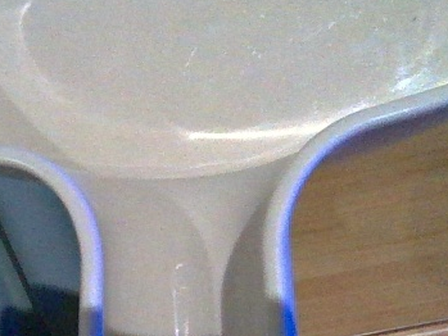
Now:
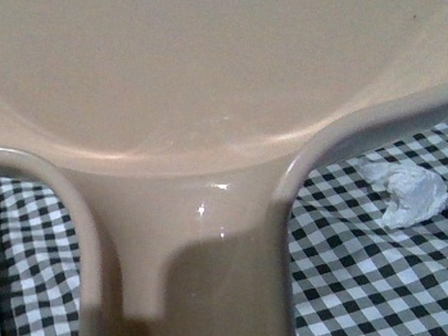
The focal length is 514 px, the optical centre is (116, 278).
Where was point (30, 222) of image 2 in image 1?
hidden
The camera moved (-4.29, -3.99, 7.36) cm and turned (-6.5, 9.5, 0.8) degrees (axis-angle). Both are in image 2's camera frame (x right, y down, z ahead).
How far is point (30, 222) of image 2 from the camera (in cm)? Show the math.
In image 1: hidden, so can't triangulate
Estimated depth: about 48.6 cm
